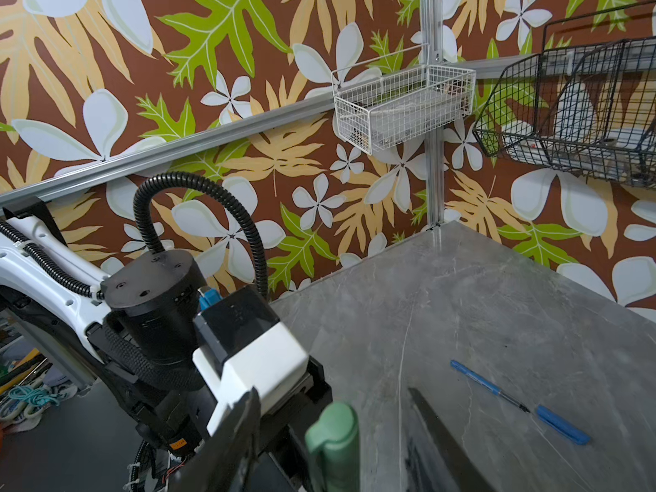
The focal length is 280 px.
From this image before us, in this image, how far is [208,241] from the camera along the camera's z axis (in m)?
0.668

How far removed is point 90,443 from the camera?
0.532 metres

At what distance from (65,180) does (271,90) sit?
1.350ft

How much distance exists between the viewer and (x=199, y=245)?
664 millimetres

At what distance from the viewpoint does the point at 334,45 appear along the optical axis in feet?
1.979

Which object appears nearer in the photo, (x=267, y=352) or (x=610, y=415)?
(x=267, y=352)

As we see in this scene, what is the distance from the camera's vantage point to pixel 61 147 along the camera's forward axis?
1.621 ft

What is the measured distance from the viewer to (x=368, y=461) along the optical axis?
413mm

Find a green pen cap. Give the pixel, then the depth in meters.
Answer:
(335,441), 0.082 meters

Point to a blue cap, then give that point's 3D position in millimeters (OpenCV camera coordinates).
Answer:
(561, 424), at (321, 229, 387)

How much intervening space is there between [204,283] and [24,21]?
0.549 metres

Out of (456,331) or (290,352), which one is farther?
(456,331)

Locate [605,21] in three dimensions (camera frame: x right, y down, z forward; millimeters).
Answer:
(394, -298, 399)

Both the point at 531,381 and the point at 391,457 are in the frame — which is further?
the point at 531,381

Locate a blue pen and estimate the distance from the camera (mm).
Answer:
[487, 385], 453 mm

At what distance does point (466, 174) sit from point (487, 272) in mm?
253

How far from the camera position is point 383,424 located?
0.449 meters

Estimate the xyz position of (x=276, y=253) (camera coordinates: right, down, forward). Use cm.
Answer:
(-13.8, 1.7, 75.5)

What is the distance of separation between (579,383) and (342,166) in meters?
0.600

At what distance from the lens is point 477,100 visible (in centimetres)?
62.3
